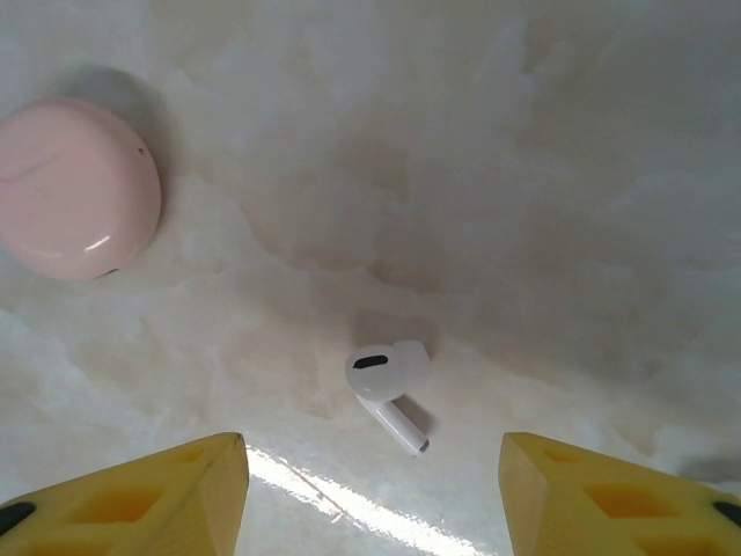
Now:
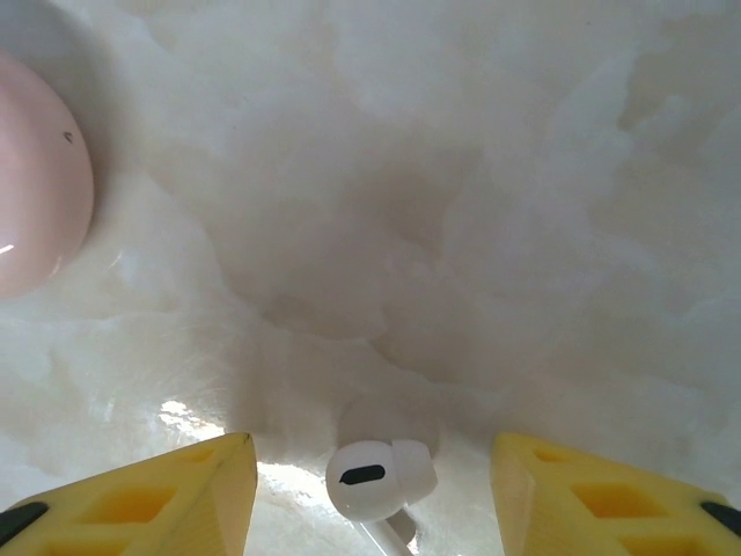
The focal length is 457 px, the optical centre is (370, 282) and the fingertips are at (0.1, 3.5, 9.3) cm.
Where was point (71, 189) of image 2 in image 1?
[145, 187]
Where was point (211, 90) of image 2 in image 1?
[232, 107]
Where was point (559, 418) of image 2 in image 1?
[524, 307]
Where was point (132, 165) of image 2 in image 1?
[184, 168]
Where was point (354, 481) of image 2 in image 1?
[364, 366]
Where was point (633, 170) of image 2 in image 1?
[541, 103]
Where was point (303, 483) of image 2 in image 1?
[335, 393]
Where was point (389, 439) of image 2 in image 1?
[393, 341]
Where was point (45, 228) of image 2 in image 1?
[130, 217]
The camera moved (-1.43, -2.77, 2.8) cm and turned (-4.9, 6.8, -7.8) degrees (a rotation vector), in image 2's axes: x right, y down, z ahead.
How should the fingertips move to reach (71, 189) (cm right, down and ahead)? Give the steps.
In image 1: (145, 187)
Lens distortion: small
Without the rotation = (145, 187) rotated by (4.9, -6.8, 7.8) degrees = (86, 101)
Parallax in y = 101 - 189 = -88 px
Pixels from centre = 101 - 282 = -181 px
Depth = (focal length × move down - pixels from centre × move ahead) / parallax = (457 × (-2.77) - (-181) × 2.8) / (-88) = (-1265.89 - (-506.8)) / (-88) = -759.09 / (-88) = 8.6 cm
Right of the camera = (x - centre x) × depth / focal length = (71 - 370) × 8.6 / 457 = -5.6 cm
Down from the camera = (y - centre y) × depth / focal length = (189 - 282) × 8.6 / 457 = -1.8 cm
From the fingertips = (right, down, depth) - fingertips = (-5.6, -1.8, 8.6) - (0.1, 3.5, 9.3) = (-5.7, -5.3, -0.7) cm
Would closing now pinch that exact spot? no
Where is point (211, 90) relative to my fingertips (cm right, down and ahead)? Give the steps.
In image 1: (232, 107)
Lens distortion: small
Without the rotation = (232, 107) rotated by (4.9, -6.8, 7.8) degrees = (194, 29)
Parallax in y = 29 - 90 = -61 px
Pixels from centre = 29 - 282 = -253 px
Depth = (focal length × move down - pixels from centre × move ahead) / parallax = (457 × (-2.77) - (-253) × 2.8) / (-61) = (-1265.89 - (-708.4)) / (-61) = -557.49 / (-61) = 9.1 cm
Right of the camera = (x - centre x) × depth / focal length = (211 - 370) × 9.1 / 457 = -3.2 cm
Down from the camera = (y - centre y) × depth / focal length = (90 - 282) × 9.1 / 457 = -3.8 cm
From the fingertips = (right, down, depth) - fingertips = (-3.2, -3.8, 9.1) - (0.1, 3.5, 9.3) = (-3.3, -7.3, -0.2) cm
Would closing now pinch that exact spot? no
